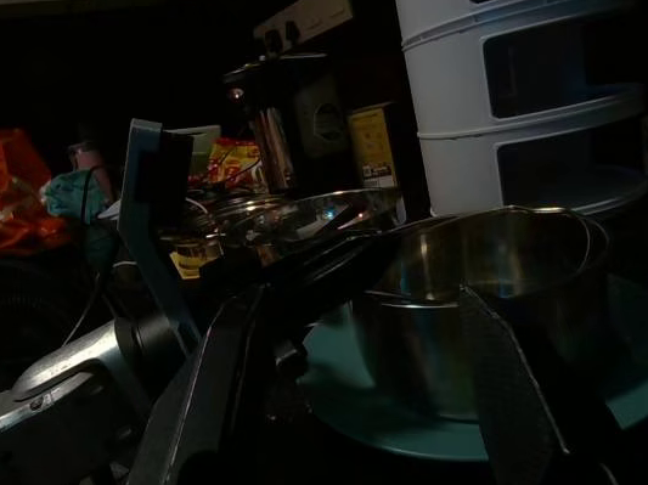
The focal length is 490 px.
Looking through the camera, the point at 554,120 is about four hundred fifty-two millimetres away.
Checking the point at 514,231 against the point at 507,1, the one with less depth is the point at 514,231.
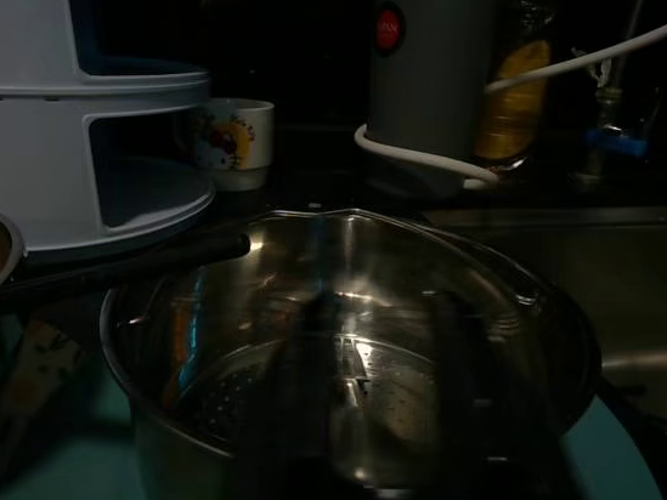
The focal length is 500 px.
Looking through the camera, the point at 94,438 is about one hundred seventy-one millimetres away.
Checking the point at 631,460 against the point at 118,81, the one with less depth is the point at 631,460.
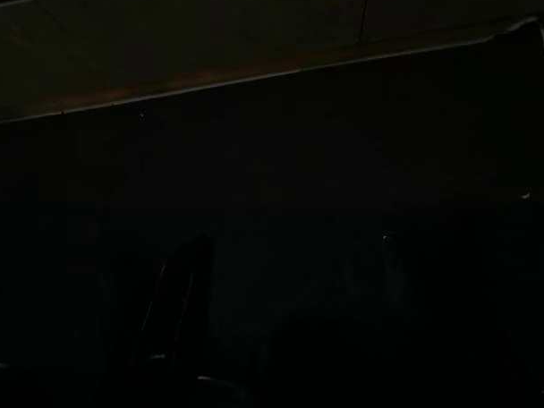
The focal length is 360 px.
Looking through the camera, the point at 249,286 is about seven hundred seven millimetres away.
